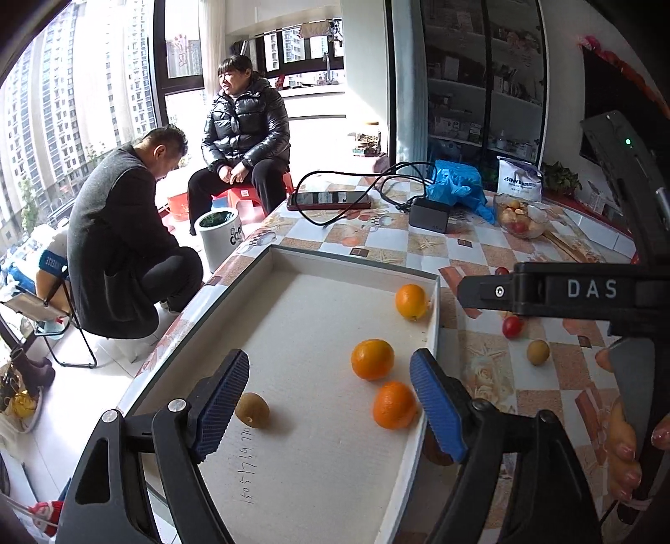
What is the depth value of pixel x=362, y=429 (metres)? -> Approximately 0.178 metres.
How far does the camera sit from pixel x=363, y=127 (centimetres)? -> Approximately 124.7 centimetres.
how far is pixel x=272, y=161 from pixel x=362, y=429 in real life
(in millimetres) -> Approximately 1297 millimetres.
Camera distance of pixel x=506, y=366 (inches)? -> Approximately 8.2 inches.
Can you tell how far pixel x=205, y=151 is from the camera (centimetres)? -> Approximately 118.5 centimetres.
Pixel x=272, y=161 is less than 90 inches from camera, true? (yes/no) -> Yes.
